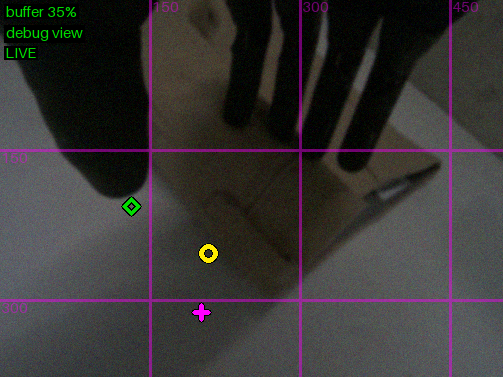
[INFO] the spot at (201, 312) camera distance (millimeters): 165
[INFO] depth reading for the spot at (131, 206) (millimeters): 188
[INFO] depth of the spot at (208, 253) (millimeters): 188
